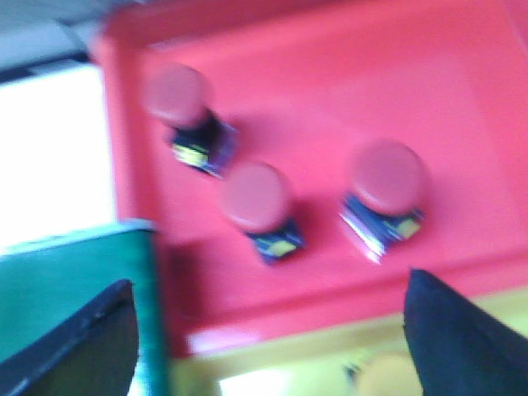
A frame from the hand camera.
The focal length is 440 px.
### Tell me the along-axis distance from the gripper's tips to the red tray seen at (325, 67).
About 0.249 meters.

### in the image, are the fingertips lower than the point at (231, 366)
No.

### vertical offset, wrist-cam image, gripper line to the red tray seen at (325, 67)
Up 0.038 meters.

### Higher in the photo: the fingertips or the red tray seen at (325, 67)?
The red tray seen at (325, 67).

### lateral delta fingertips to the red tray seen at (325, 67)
Right 0.039 meters.

